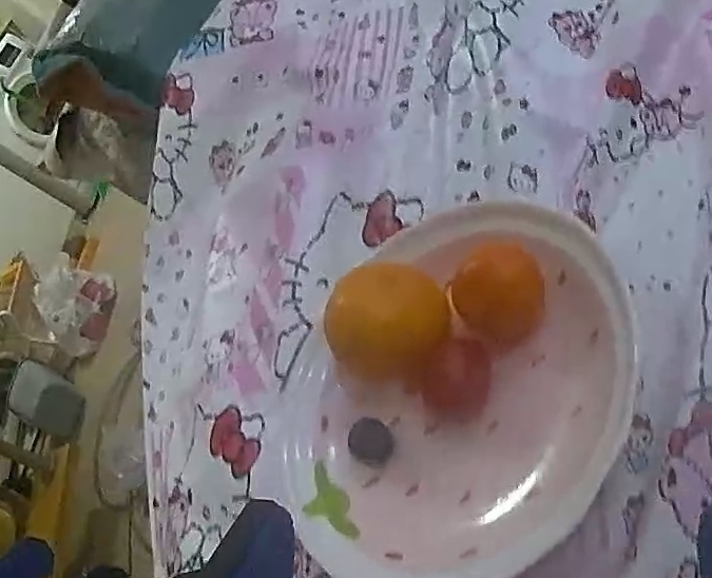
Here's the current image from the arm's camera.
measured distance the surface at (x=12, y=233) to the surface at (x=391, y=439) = 255 cm
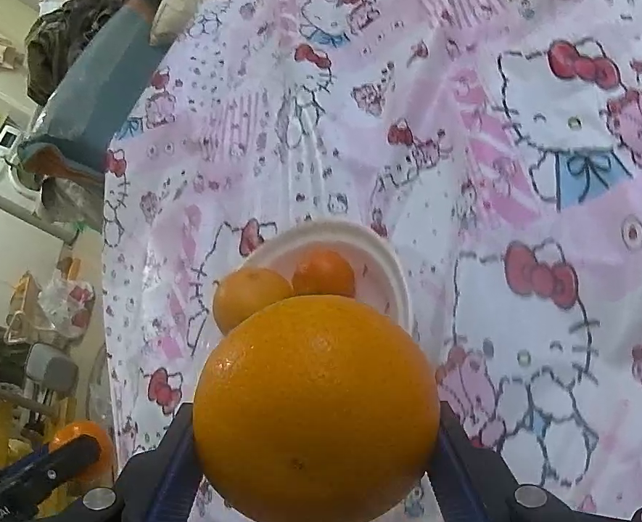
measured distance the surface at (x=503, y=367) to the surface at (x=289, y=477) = 16 cm
